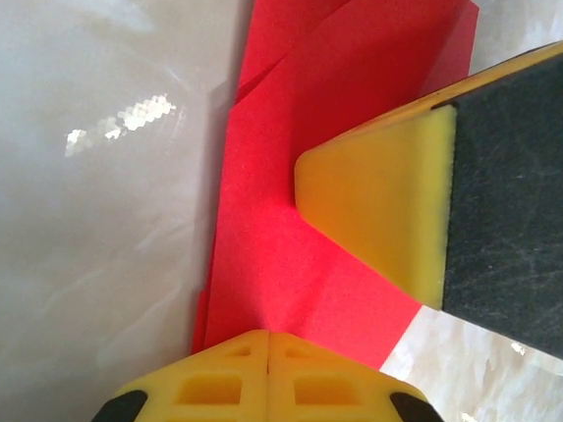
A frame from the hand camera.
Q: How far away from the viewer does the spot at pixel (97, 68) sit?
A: 6.3 centimeters
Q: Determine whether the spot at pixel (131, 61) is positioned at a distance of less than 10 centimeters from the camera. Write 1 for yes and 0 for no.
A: 1
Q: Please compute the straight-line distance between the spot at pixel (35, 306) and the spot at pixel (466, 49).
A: 14.4 centimeters
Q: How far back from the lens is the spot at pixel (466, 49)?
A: 13.3 centimeters
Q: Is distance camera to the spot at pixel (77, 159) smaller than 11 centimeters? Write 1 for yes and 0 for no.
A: 1
